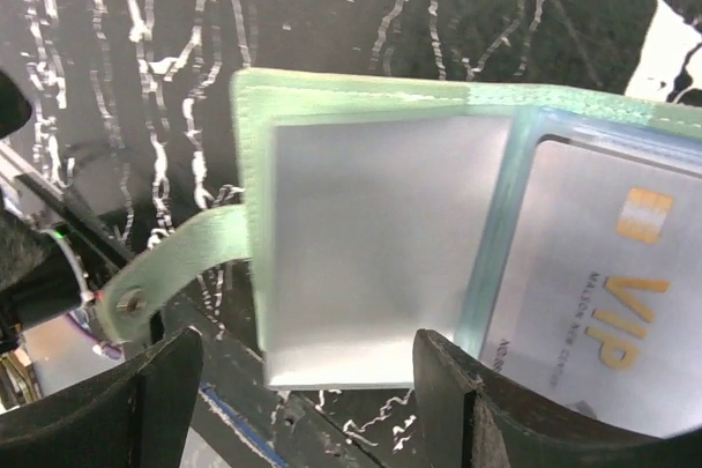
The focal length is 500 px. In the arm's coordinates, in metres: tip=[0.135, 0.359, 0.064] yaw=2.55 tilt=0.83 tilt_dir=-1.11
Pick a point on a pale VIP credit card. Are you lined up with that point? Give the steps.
Pale VIP credit card: pixel (661, 252)
Spot straight below the gripper: (347, 313)
Offset right in the image ≈ 0.075 m
Offset up in the image ≈ 0.041 m
Image right, in the arm's axes = (cos(yaw), sin(yaw)) = (cos(2.55), sin(2.55)) = (-0.830, 0.558)
Image up, in the arm's axes = (-sin(yaw), cos(yaw)) = (-0.558, -0.830)
Move = offset right × image right + offset up × image up = 0.075 × (-0.830, 0.558) + 0.041 × (-0.558, -0.830) = (-0.085, 0.008) m
New position = tip + move = (0.135, 0.359) + (-0.085, 0.008) = (0.050, 0.367) m
Distance to move = √((-0.085)² + 0.008²) = 0.085 m
Lined up (within 0.02 m)? 0.085 ≥ 0.02, so no
